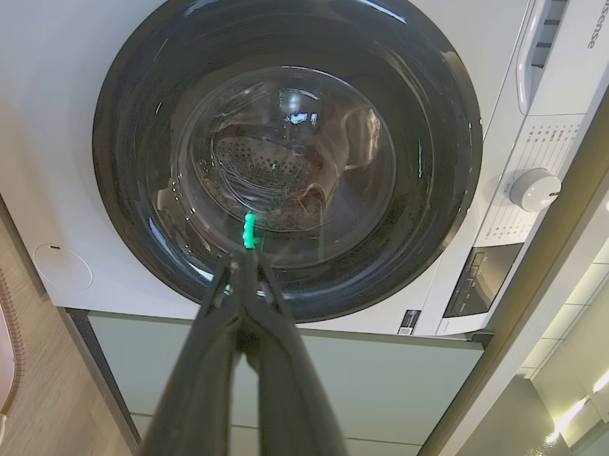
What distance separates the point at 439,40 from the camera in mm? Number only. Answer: 359
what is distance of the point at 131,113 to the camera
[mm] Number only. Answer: 404
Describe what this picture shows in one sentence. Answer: A dark gripper points at the round, closed door of a white front-loading washing machine, which appears sideways in the view.
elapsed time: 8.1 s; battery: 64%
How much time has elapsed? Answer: 8.1 s
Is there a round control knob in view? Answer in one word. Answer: Yes
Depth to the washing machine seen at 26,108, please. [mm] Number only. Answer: 426
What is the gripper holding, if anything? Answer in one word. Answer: Nothing
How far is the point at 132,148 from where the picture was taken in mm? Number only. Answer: 429
